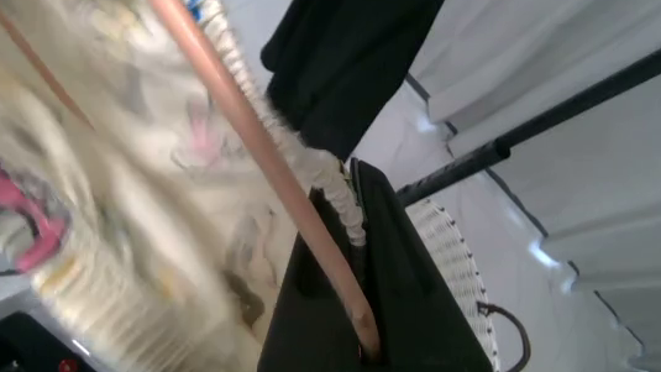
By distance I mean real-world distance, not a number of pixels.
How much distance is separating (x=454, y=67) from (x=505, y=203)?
55.7cm

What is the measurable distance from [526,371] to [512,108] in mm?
877

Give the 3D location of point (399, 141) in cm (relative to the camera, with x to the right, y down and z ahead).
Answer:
(24.0, -15.6, 140.4)

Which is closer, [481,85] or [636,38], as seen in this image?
[636,38]

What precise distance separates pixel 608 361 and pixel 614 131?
919mm

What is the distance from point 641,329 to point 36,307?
6.188 feet

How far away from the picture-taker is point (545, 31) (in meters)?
1.039

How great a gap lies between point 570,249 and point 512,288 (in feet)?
0.826

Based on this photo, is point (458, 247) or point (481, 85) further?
point (481, 85)

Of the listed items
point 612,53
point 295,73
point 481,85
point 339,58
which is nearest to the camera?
point 339,58

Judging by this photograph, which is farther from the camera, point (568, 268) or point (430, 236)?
point (568, 268)

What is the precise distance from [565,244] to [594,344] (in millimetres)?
404

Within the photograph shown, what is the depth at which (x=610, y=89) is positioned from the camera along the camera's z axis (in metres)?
0.425

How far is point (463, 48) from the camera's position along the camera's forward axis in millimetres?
1256

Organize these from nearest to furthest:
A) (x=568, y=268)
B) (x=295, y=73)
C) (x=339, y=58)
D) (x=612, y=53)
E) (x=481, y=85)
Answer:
1. (x=339, y=58)
2. (x=295, y=73)
3. (x=612, y=53)
4. (x=481, y=85)
5. (x=568, y=268)

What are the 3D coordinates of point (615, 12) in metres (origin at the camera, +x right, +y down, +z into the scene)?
(0.645, -0.391, 0.917)

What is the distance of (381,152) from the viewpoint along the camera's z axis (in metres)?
1.362

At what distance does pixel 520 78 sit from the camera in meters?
1.172

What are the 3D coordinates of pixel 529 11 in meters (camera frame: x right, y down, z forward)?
(0.514, -0.451, 1.043)

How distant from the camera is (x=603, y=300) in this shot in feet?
5.101

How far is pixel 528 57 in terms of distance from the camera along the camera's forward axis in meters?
1.112

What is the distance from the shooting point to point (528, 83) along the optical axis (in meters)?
1.167

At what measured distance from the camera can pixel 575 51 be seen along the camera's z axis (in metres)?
1.025
